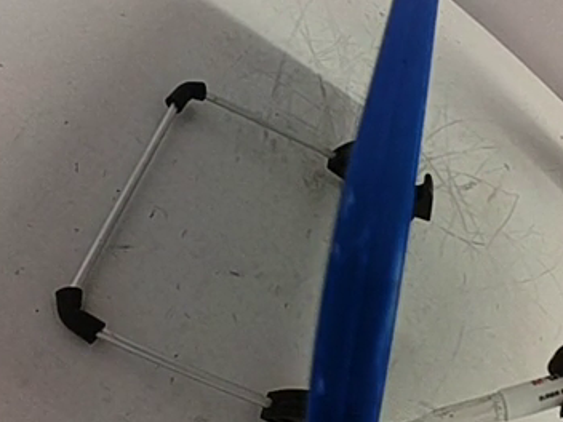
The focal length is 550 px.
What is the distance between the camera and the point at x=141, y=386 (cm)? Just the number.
21.8
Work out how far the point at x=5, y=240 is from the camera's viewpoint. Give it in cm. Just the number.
22.1
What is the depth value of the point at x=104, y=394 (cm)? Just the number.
20.9
